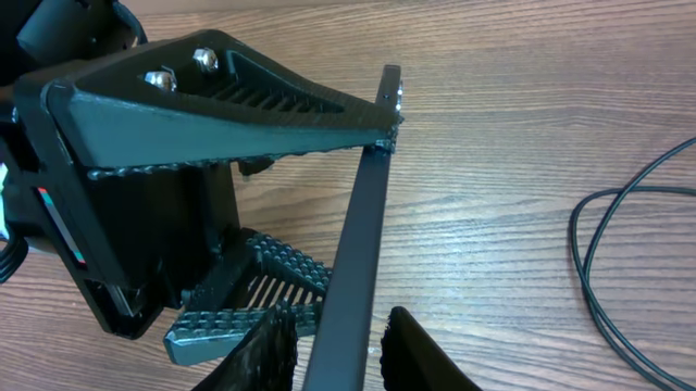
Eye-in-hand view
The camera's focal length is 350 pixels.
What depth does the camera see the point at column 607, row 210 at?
32.2 cm.
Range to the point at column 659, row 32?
36.8 cm.
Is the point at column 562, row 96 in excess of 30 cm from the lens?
Yep.
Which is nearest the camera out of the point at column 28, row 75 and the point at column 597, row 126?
The point at column 28, row 75.
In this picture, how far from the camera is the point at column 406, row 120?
38.6 cm.
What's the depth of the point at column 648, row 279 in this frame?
30.0 cm.
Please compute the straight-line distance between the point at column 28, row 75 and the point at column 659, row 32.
51.6 cm.
